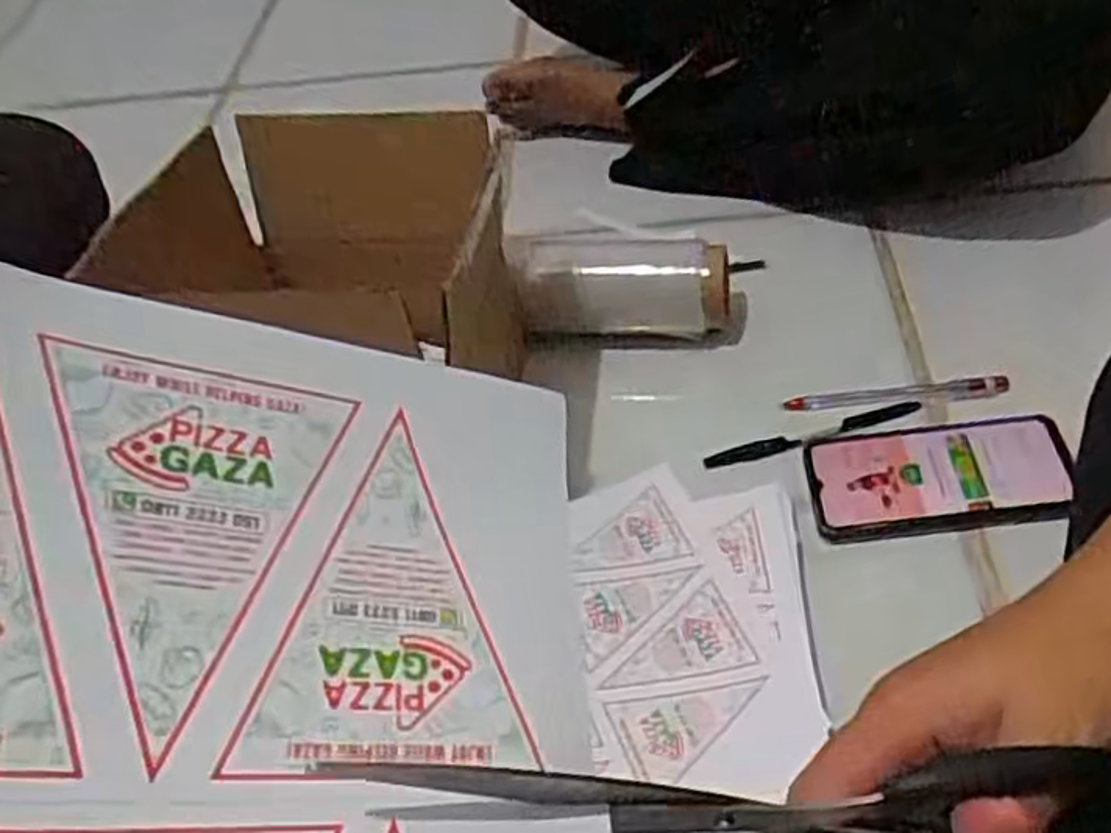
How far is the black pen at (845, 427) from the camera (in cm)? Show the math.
Edge pixels: (702, 465), (922, 405)
Real span across the line of sight: about 15.0 cm
Apparent span = sqrt((922 - 702)^2 + (465 - 405)^2) = 228 px
Focal length: about 1000 px
Depth = focal length * real span / apparent span = 1000 * 15.0 / 228 = 65.8 cm
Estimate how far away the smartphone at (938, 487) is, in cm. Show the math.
Edge pixels: (808, 492), (1072, 461)
Real span across the line of sight: about 16.5 cm
Apparent span = sqrt((1072 - 808)^2 + (492 - 461)^2) = 266 px
Depth = focal length * real span / apparent span = 1000 * 16.5 / 266 = 62.0 cm
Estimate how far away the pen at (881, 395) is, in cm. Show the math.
Edge pixels: (782, 409), (1009, 383)
Real span across the line of sight: about 15.4 cm
Apparent span = sqrt((1009 - 782)^2 + (409 - 383)^2) = 228 px
Depth = focal length * real span / apparent span = 1000 * 15.4 / 228 = 67.5 cm
